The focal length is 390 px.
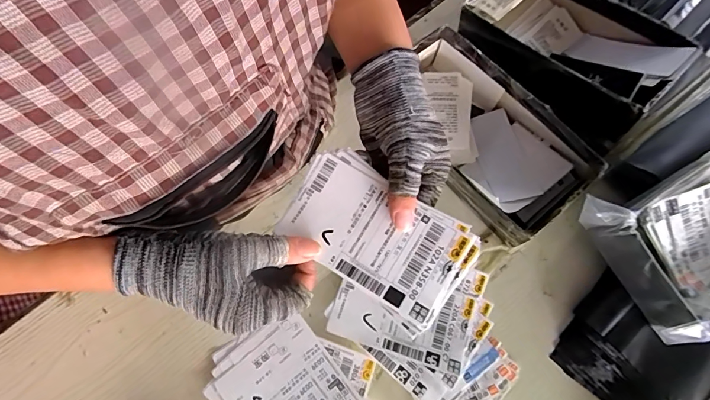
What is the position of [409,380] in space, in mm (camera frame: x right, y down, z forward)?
(49, 163, 357)

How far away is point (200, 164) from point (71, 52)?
88mm

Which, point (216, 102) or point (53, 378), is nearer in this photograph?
point (216, 102)

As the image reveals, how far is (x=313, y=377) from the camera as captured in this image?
36.3 cm

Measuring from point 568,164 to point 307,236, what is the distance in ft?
0.88

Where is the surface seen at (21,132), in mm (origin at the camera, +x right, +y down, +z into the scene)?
(-146, -29, 172)

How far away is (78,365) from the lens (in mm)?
367

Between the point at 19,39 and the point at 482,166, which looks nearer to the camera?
the point at 19,39

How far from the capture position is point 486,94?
1.390 ft

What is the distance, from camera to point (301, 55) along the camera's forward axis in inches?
10.70

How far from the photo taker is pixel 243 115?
25.3cm

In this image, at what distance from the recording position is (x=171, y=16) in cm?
18.6

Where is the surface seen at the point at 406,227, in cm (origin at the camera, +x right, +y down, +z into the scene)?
(3.8, 2.0, 29.0)

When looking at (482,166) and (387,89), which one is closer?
(387,89)

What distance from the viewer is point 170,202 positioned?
0.24 metres

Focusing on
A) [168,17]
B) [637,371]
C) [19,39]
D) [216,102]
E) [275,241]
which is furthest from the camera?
[637,371]

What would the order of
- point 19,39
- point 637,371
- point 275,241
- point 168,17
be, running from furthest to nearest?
point 637,371 → point 275,241 → point 168,17 → point 19,39

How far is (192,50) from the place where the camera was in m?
0.20

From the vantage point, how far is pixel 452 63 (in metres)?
0.43

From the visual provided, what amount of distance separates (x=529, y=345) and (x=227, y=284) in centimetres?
28.5

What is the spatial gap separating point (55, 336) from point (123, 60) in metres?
0.32

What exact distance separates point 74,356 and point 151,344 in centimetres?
7.0

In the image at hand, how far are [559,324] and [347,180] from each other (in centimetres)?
25.3
